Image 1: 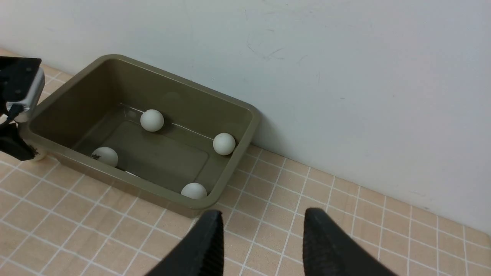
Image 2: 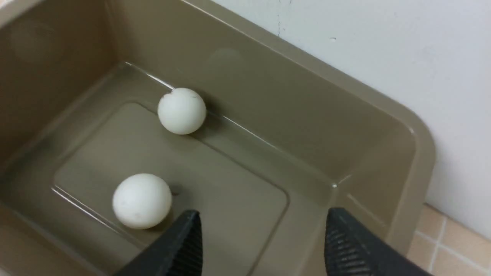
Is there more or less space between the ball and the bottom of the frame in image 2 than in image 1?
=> less
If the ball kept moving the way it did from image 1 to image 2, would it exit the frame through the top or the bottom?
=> the bottom
